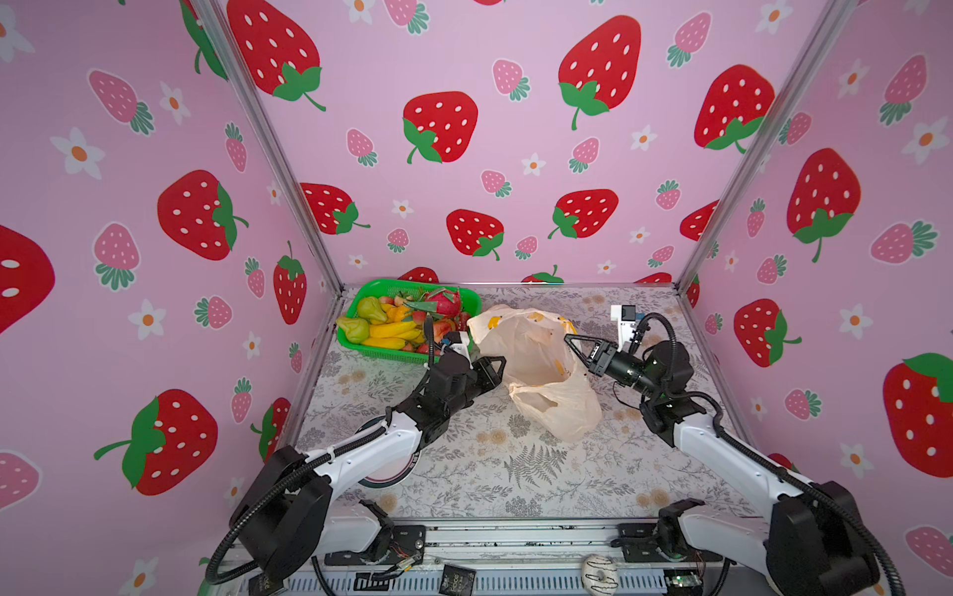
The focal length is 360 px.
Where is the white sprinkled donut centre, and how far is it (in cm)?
(599, 572), 70.6 cm
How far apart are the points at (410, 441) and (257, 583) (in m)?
0.460
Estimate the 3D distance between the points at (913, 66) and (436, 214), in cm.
97.7
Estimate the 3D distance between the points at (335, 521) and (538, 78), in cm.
94.0
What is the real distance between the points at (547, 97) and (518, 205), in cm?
28.4
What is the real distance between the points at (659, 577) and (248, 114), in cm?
131.8
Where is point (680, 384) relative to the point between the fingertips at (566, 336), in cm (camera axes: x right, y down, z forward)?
16.6, 7.5, -13.5
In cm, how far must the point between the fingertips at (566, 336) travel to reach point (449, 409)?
27.8
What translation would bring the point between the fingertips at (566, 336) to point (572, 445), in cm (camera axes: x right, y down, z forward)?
4.4, 27.4, 14.4
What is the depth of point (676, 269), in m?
1.229
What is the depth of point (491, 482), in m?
0.839
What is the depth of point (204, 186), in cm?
69.9
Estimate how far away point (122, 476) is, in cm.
54.5
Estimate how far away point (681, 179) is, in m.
0.992
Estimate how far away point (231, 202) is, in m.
0.774
